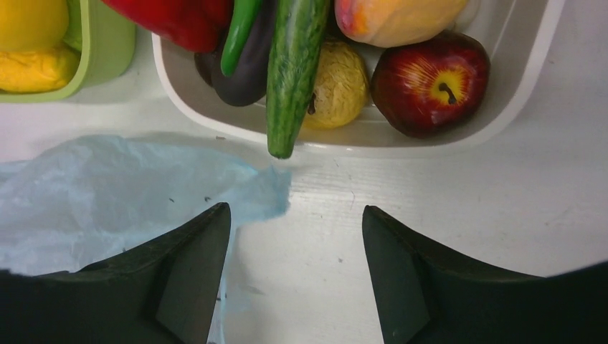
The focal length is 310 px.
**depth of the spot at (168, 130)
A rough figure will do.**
Estimated at 14in.

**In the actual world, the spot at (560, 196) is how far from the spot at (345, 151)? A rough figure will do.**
Around 8in.

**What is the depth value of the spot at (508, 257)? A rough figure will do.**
Around 11in.

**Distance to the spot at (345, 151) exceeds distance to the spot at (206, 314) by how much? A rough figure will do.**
About 5in.

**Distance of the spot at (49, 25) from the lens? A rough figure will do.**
Looks like 10in.

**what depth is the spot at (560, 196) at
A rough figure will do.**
Close to 10in.

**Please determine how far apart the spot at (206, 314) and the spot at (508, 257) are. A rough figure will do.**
It comes to 11in.

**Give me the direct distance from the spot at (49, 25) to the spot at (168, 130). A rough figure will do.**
Close to 5in.

